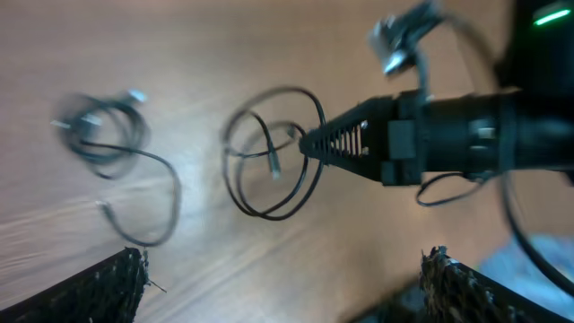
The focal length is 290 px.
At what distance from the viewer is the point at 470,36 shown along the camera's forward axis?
2.704ft

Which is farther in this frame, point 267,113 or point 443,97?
point 443,97

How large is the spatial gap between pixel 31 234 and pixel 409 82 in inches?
32.08

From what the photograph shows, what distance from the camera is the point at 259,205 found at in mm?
531

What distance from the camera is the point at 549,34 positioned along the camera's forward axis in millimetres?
165

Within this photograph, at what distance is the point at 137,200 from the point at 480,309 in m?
0.477

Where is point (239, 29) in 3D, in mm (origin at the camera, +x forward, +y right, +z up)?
(583, -97, 267)

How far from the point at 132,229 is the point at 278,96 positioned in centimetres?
35.3

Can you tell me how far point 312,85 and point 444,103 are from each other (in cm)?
43.0

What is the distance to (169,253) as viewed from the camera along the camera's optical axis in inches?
18.06

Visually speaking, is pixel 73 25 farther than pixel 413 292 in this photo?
No

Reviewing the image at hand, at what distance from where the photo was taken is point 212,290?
0.473 m

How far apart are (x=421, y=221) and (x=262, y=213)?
0.389 meters

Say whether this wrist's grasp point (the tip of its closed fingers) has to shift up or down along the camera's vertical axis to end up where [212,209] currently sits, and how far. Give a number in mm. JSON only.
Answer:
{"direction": "down", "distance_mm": 47}

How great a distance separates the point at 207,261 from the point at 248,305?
104 millimetres

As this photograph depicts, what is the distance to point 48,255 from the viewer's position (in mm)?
399

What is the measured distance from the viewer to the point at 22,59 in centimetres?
42.9

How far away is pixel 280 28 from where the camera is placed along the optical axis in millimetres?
622

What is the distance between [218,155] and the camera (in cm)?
51.9

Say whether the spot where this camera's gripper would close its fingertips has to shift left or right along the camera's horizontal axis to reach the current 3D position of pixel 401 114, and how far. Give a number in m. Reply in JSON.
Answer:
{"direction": "right", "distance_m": 0.082}

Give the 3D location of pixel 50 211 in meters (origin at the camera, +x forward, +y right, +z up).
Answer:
(0.409, -0.336, -0.070)

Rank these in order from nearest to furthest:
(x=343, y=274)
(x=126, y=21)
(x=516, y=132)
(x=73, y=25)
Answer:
(x=516, y=132) < (x=73, y=25) < (x=126, y=21) < (x=343, y=274)

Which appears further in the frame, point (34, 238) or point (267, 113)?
point (267, 113)

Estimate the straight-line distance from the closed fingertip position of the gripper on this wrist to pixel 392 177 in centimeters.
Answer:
14.5

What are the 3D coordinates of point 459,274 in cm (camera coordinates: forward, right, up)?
(7.9, 4.7, -3.1)

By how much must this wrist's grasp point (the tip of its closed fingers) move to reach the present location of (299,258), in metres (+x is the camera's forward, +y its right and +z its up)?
(0.447, 0.021, -0.146)

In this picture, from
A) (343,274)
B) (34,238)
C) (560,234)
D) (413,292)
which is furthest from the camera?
(560,234)
